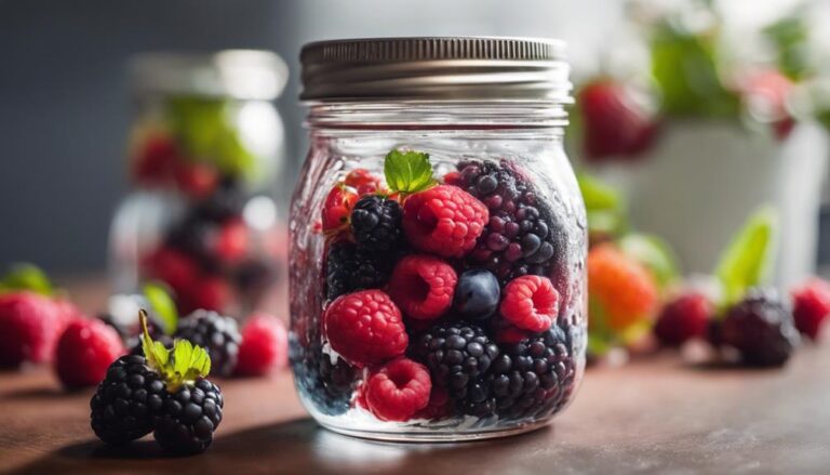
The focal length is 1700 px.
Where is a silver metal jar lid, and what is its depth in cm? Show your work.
Pixel: (434, 69)
Opposite edges: (303, 69), (569, 69)
Apparent span = 569 - 303 = 266 px
Actual span: about 7.0 cm
Distance = focal length * actual span / apparent span = 1700 * 7.0 / 266 = 44.7 cm
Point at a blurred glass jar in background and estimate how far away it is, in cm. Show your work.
Pixel: (202, 180)
Opposite edges: (196, 307), (209, 54)
Apparent span = sqrt((209 - 196)^2 + (307 - 54)^2) = 253 px
Actual span: about 10.4 cm
Distance = focal length * actual span / apparent span = 1700 * 10.4 / 253 = 69.9 cm
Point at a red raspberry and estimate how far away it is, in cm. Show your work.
Pixel: (444, 221)
Opposite edges: (403, 218), (484, 223)
Apparent span = sqrt((484 - 403)^2 + (223 - 218)^2) = 81 px
Actual span: about 2.1 cm
Distance = focal length * actual span / apparent span = 1700 * 2.1 / 81 = 44.1 cm
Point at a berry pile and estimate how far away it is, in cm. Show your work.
Pixel: (439, 298)
Opposite edges: (422, 419), (460, 163)
Apparent span = sqrt((460 - 422)^2 + (419 - 163)^2) = 259 px
Actual span: about 6.6 cm
Distance = focal length * actual span / apparent span = 1700 * 6.6 / 259 = 43.3 cm
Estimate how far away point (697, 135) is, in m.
0.729
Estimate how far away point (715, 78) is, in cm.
71.4
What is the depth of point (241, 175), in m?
0.702
